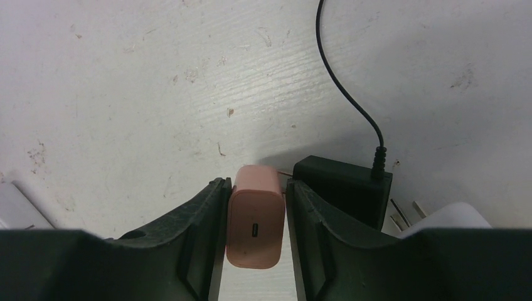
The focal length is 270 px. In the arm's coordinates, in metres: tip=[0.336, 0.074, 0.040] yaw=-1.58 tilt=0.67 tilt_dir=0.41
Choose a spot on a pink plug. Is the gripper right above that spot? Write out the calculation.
Pink plug: at (255, 216)
Spot straight below the gripper: (258, 183)
Offset right in the image ≈ 0.006 m
Offset up in the image ≈ -0.007 m
Image right, in the arm's axes = (cos(yaw), sin(yaw)) = (cos(-1.58), sin(-1.58)) = (-0.009, -1.000)
Image up, in the arm's axes = (-sin(yaw), cos(yaw)) = (1.000, -0.009)
Move = offset right * image right + offset up * image up = 0.006 * (-0.009, -1.000) + (-0.007) * (1.000, -0.009) = (-0.007, -0.006) m
New position = tip + move = (0.336, 0.074) + (-0.007, -0.006) = (0.329, 0.068) m
Length of the move = sqrt((-0.007)^2 + (-0.006)^2) = 0.009 m
Lined up (within 0.02 m)? 0.009 < 0.02, so yes
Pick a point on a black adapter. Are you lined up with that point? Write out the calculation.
Black adapter: at (342, 185)
Spot straight below the gripper: (258, 183)
Offset right in the image ≈ 0.044 m
Offset up in the image ≈ 0.002 m
Image right, in the arm's axes = (cos(yaw), sin(yaw)) = (cos(-1.58), sin(-1.58)) = (-0.009, -1.000)
Image up, in the arm's axes = (-sin(yaw), cos(yaw)) = (1.000, -0.009)
Move = offset right * image right + offset up * image up = 0.044 * (-0.009, -1.000) + 0.002 * (1.000, -0.009) = (0.002, -0.044) m
New position = tip + move = (0.336, 0.074) + (0.002, -0.044) = (0.338, 0.030) m
Length of the move = sqrt(0.002^2 + (-0.044)^2) = 0.044 m
Lined up (within 0.02 m)? 0.044 >= 0.02, so no
